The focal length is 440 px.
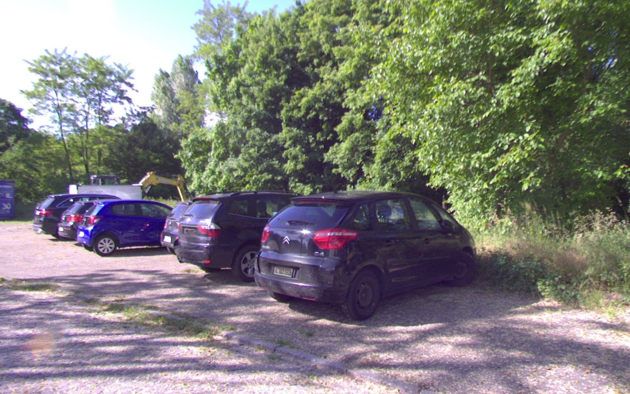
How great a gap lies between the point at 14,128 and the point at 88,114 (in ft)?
81.2

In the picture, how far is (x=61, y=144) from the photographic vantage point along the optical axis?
1756 inches

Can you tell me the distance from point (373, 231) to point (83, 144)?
45666 millimetres

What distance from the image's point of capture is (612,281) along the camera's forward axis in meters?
6.73

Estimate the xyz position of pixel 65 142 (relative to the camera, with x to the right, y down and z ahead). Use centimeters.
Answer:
(-2576, -553, 4717)

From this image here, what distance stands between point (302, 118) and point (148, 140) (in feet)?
89.6

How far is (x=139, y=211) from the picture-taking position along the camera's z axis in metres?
12.5

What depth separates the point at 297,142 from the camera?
32166 millimetres

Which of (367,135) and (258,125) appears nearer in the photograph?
(367,135)

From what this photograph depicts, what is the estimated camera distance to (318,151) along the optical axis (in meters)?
26.5

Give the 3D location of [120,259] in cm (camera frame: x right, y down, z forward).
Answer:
(-493, 154, 1148)

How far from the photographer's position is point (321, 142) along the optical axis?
3137 centimetres

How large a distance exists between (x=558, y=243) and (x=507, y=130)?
421cm

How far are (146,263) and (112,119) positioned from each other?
40235 millimetres

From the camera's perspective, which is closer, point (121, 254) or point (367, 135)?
point (121, 254)

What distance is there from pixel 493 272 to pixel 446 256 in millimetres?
990

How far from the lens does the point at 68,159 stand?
45.1m

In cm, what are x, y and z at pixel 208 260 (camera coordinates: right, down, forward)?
(-187, 109, 790)

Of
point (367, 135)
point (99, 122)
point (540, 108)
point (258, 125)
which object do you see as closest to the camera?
point (540, 108)

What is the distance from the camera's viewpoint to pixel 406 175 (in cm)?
1937

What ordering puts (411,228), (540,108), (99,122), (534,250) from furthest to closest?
(99,122)
(540,108)
(534,250)
(411,228)

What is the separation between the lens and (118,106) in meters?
47.3

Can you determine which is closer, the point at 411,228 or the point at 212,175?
the point at 411,228
